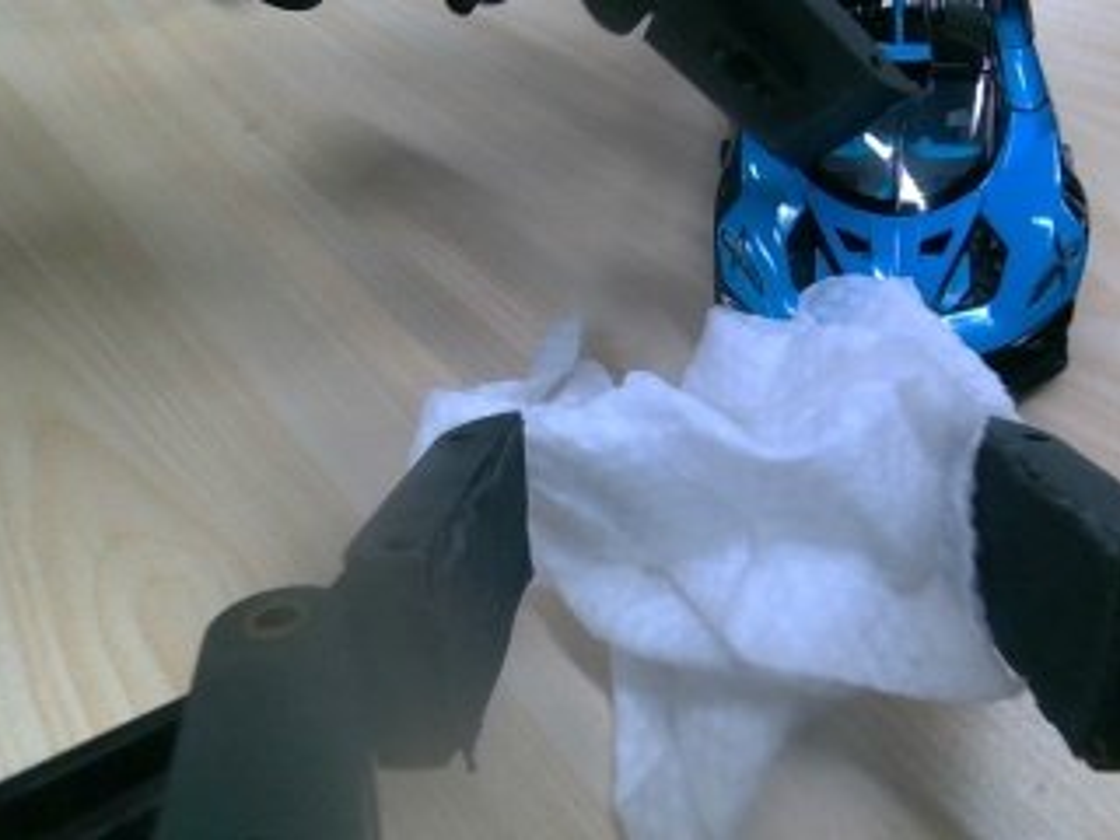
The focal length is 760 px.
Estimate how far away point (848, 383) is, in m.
0.092
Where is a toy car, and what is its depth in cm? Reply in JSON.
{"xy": [943, 201], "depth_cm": 13.8}
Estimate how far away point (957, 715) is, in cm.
11.4
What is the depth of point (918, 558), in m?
0.090
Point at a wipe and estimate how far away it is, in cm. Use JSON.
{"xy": [750, 533], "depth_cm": 9.4}
